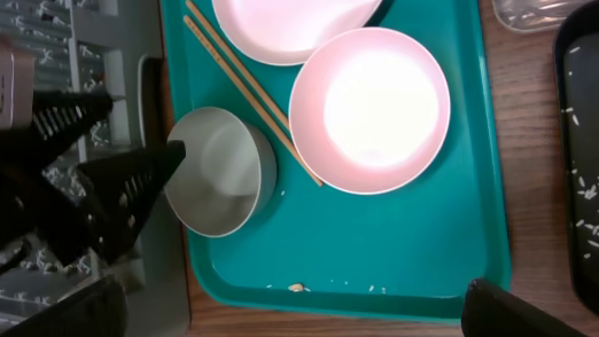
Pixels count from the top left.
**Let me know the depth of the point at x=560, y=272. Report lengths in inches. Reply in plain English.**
In camera coordinates, the point at x=560, y=272 has a depth of 10.3 in.

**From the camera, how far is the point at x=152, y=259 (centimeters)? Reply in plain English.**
Seen from the camera, the point at x=152, y=259 lies at a depth of 39.7 cm.

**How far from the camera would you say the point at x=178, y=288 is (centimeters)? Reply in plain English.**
Looking through the camera, the point at x=178, y=288 is about 42.1 cm away.

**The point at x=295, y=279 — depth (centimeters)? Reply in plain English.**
From the lens, the point at x=295, y=279 is about 35.9 cm away.

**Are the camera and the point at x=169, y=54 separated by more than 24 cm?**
yep

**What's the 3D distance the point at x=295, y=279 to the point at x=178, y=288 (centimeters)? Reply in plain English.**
In the real scene, the point at x=295, y=279 and the point at x=178, y=288 are separated by 15.0 cm, point to point.

